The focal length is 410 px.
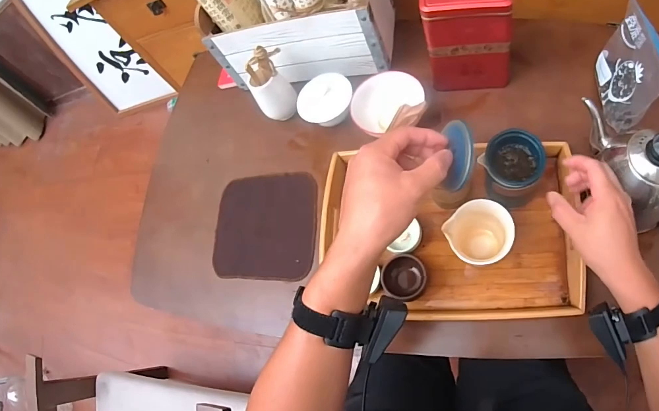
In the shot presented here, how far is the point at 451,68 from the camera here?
1.930 ft

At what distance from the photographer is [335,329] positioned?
1.153 feet

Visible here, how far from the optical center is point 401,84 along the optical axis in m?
0.617

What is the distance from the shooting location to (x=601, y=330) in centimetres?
35.1

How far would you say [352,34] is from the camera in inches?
23.34

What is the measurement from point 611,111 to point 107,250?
1900mm

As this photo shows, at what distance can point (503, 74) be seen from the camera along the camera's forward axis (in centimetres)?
58.1

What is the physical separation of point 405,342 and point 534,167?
0.313 meters

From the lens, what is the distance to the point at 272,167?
0.696 meters

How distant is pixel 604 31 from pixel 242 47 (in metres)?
0.624

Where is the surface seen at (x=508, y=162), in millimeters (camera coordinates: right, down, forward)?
(221, -55, 469)

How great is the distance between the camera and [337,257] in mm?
351

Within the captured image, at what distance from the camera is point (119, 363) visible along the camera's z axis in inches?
55.38

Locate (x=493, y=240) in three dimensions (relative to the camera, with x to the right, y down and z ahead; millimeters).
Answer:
(217, 47, 510)

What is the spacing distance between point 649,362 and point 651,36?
16.19 inches

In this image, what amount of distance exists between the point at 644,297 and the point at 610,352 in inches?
3.35

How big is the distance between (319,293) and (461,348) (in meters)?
0.283

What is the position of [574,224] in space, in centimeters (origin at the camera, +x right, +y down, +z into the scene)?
(24.6, 2.0, 36.0)
